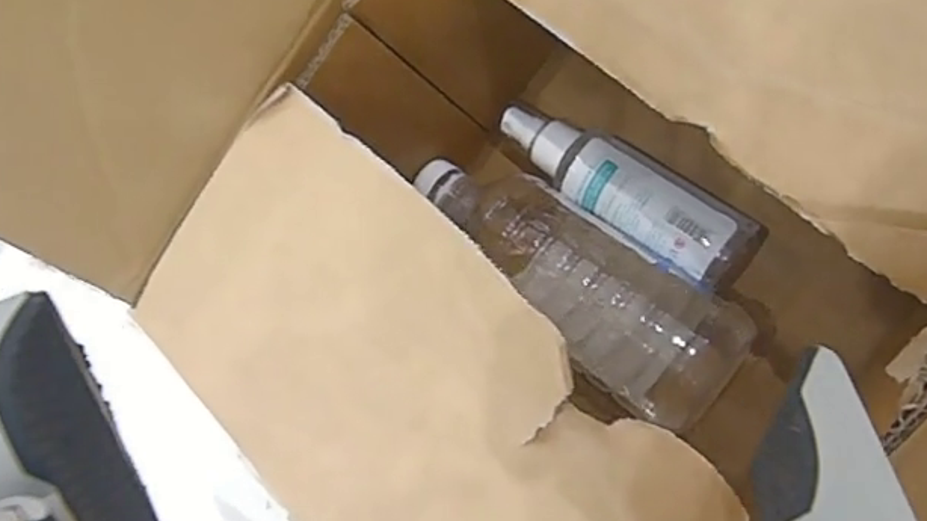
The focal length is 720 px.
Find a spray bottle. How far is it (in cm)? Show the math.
Pixel: (637, 204)
Endpoints: (501, 117), (742, 265)
Size in the image = √((742 − 501)² + (265 − 117)²) = 283 px
Real size ≈ 14.5 cm
Distance = focal length × real size ÷ size in the image = 720 × 14.5 ÷ 283 = 36.9 cm
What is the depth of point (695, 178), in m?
0.361
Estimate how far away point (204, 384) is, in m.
0.275
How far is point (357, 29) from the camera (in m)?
0.292
